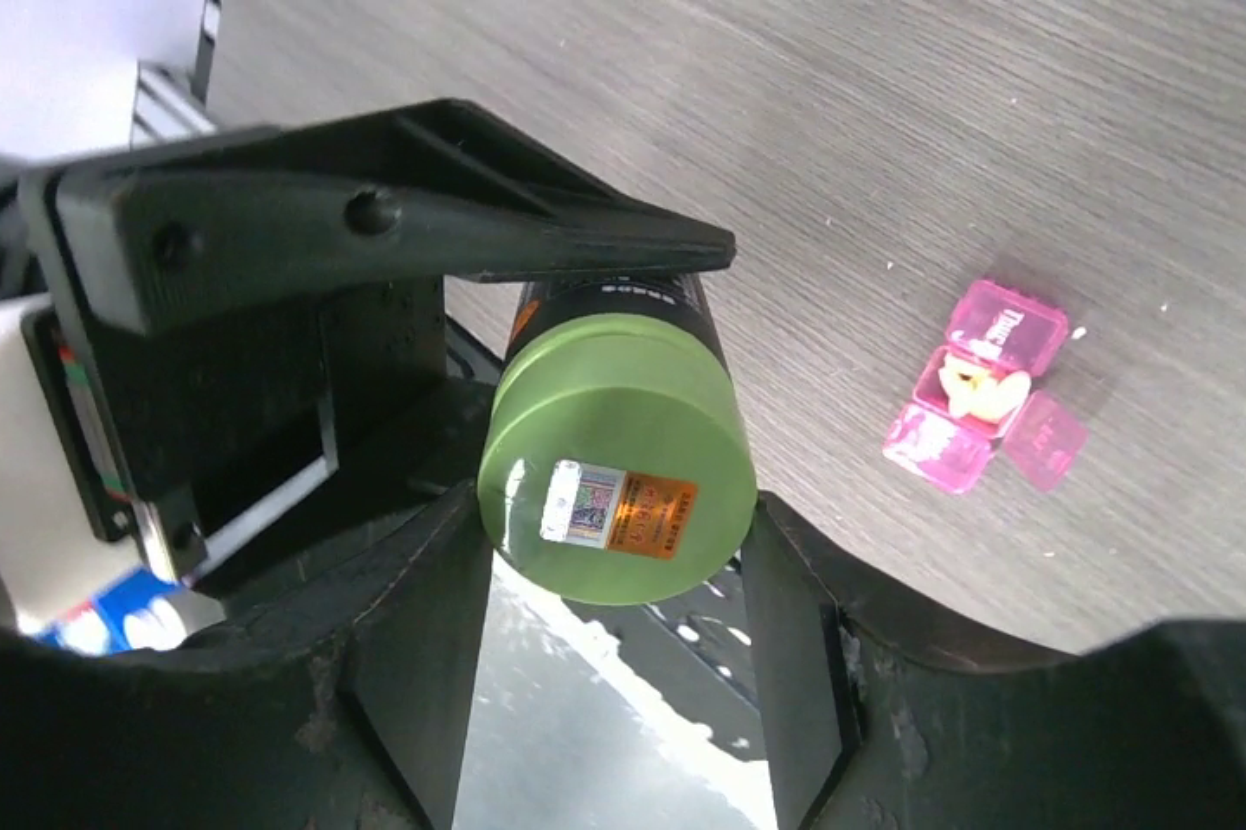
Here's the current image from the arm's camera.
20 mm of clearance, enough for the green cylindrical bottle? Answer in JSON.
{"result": false}
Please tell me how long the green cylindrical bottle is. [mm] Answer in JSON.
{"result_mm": 66}
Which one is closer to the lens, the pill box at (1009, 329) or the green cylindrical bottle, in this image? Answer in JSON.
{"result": "green cylindrical bottle"}
